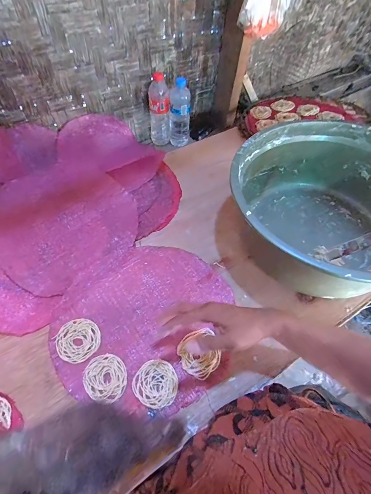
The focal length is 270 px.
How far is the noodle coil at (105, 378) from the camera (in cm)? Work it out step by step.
Edges: (107, 353), (107, 403)
True size ≈ 8.5 cm
Size in pixels = 403 - 353 = 50 px
Distance from the camera = focal length * true size / size in pixels = 270 * 8.5 / 50 = 45.9 cm
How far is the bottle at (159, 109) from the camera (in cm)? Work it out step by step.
Edges: (157, 71), (162, 146)
True size ≈ 25.3 cm
Size in pixels = sqrt((162 - 157)^2 + (146 - 71)^2) = 75 px
Distance from the camera = focal length * true size / size in pixels = 270 * 25.3 / 75 = 91.1 cm
